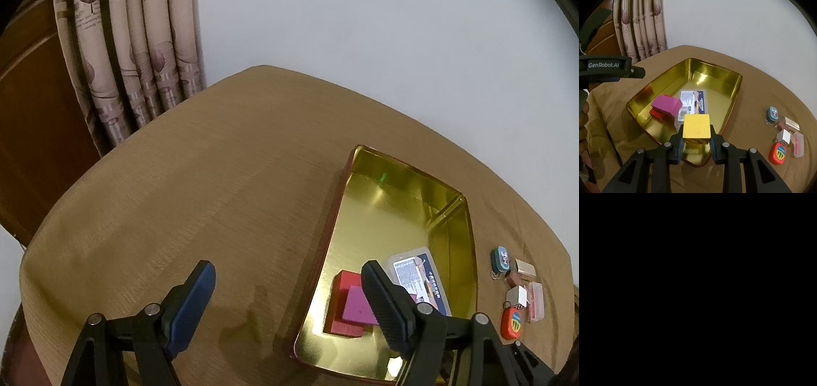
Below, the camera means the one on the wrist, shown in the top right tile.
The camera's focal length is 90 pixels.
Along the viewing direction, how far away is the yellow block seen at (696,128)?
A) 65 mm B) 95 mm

B)

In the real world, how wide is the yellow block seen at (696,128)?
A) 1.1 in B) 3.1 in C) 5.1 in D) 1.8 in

A)

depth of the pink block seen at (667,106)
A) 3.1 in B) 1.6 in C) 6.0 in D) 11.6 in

C)

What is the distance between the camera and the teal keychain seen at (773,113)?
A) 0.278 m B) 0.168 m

B)

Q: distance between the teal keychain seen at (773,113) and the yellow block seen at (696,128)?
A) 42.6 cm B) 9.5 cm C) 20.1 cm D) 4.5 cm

C)

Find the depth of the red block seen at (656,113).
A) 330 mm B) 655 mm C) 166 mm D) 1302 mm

C)

